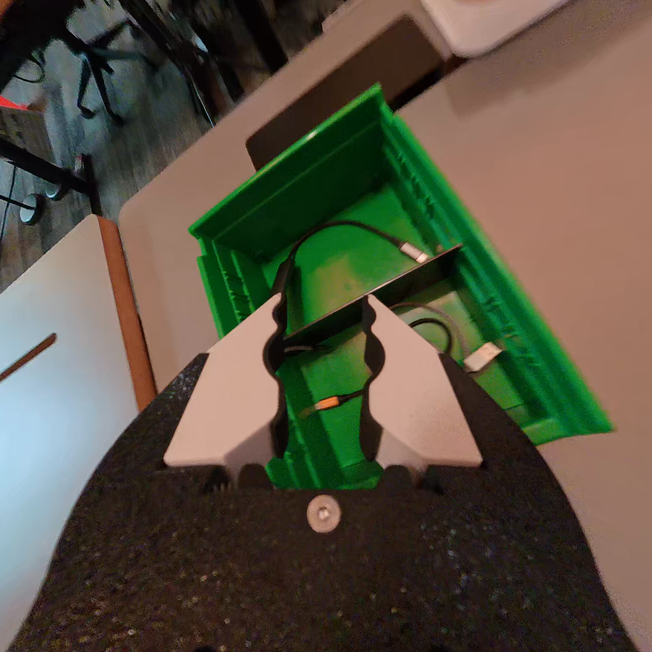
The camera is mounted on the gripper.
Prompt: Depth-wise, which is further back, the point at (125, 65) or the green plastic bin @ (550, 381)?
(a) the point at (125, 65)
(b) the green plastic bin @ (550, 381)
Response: a

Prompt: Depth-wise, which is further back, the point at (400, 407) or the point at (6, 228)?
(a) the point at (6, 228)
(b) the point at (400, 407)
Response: a

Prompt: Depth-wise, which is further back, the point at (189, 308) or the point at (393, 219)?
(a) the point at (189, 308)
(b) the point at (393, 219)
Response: a

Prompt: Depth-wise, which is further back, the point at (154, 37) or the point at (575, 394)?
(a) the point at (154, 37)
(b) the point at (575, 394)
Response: a

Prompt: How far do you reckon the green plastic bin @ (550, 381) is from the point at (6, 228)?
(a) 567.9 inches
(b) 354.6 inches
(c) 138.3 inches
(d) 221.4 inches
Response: c

